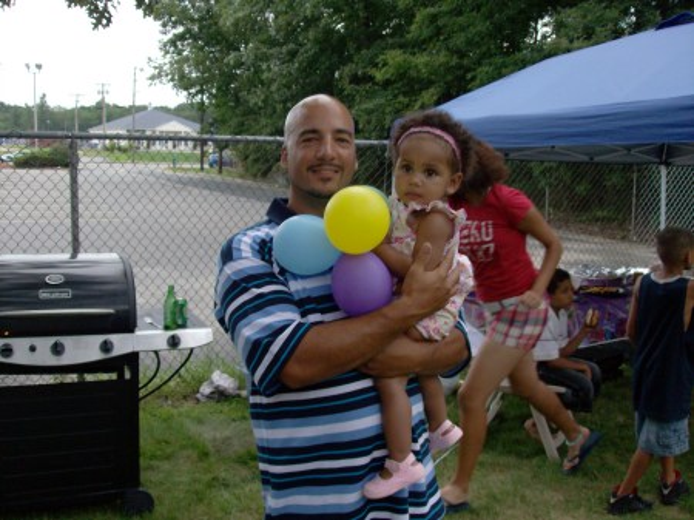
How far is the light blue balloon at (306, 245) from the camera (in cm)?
162.3
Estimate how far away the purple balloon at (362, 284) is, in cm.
164.4
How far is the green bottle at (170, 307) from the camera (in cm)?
379.5
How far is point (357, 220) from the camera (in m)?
1.66
